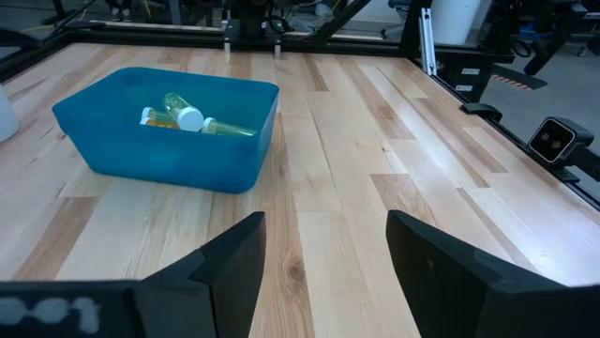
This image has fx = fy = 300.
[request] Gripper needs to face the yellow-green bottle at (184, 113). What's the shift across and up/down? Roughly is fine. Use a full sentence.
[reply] The in-plane displacement between the gripper axis and the yellow-green bottle at (184, 113) amounts to 0.13 m left and 0.01 m up.
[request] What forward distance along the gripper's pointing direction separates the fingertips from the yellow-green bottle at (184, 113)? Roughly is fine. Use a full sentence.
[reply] Along the tool axis, the yellow-green bottle at (184, 113) sits beyond the tool tip by 0.21 m.
